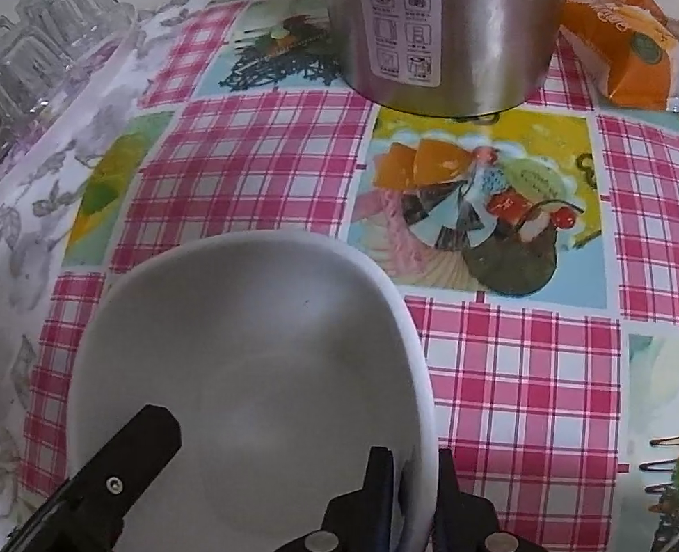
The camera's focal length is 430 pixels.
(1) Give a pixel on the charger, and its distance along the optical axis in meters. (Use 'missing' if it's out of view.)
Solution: missing
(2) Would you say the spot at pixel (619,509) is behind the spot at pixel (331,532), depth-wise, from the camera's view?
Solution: Yes
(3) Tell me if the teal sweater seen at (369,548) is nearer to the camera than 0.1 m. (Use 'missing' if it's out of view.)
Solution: missing
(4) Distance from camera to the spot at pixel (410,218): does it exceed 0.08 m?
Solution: Yes
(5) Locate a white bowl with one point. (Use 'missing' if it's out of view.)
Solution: (252,386)
